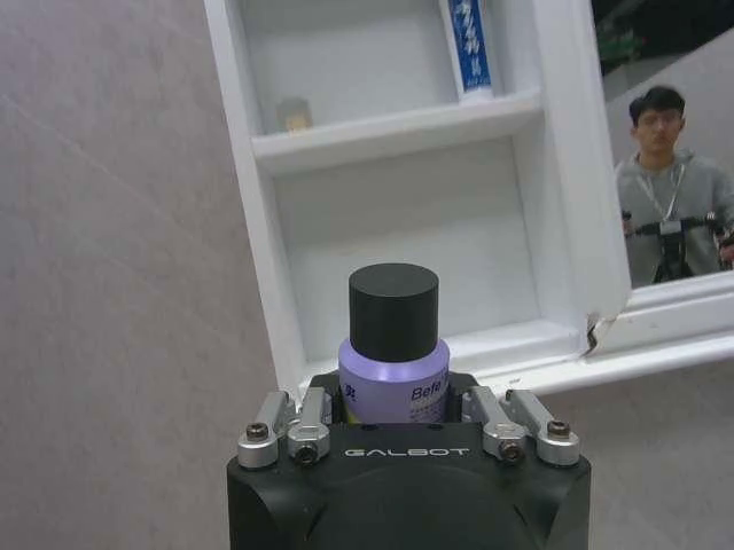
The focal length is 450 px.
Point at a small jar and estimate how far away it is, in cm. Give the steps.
Pixel: (294, 111)
Edges: (275, 117), (310, 111)
Size in pixels = √((310 − 275)² + (117 − 111)²) = 36 px
True size ≈ 3.4 cm
Depth = focal length × true size / size in pixels = 450 × 3.4 / 36 = 42.5 cm
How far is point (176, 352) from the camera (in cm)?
49.2
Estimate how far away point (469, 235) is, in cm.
49.4
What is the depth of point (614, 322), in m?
0.392
